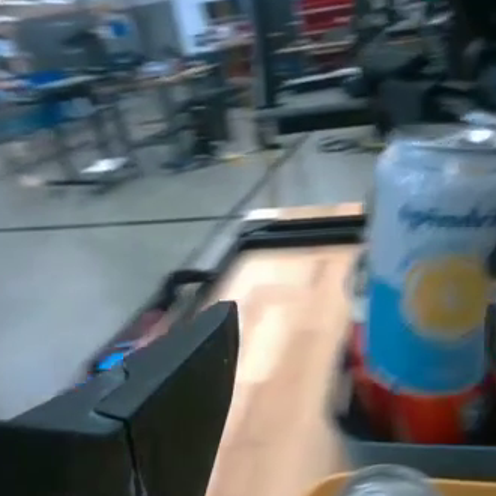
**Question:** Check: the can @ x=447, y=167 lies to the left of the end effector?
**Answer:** no

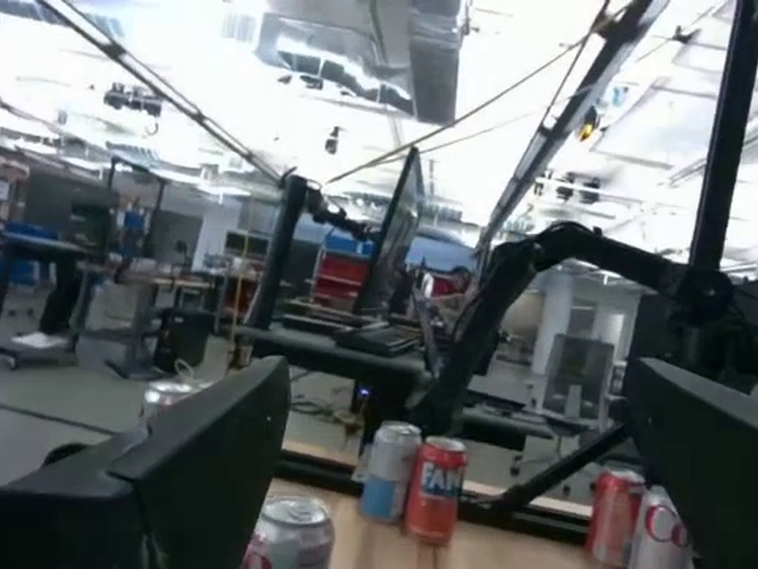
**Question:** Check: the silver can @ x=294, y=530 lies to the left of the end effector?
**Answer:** yes

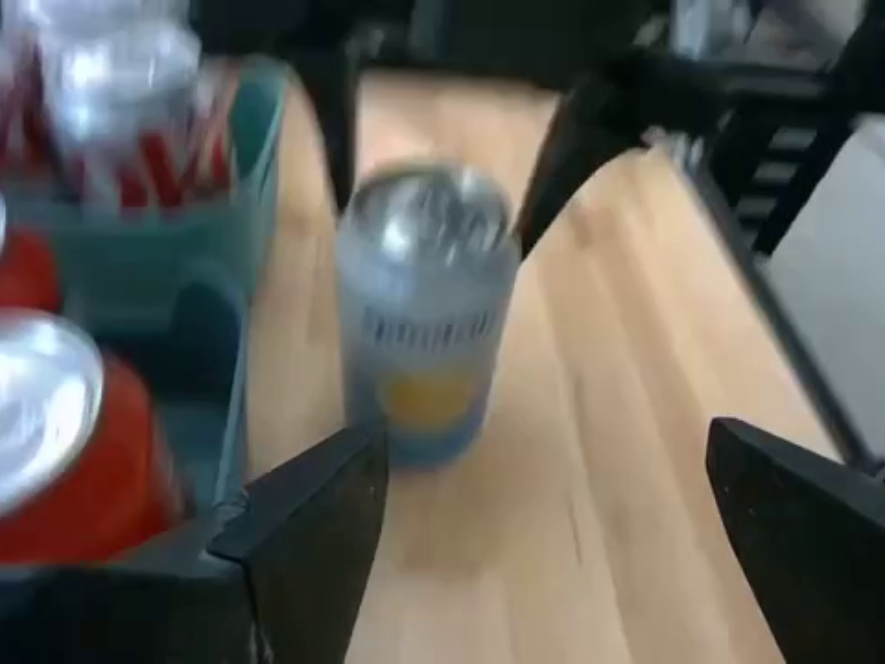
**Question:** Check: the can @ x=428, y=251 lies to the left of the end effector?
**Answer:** yes

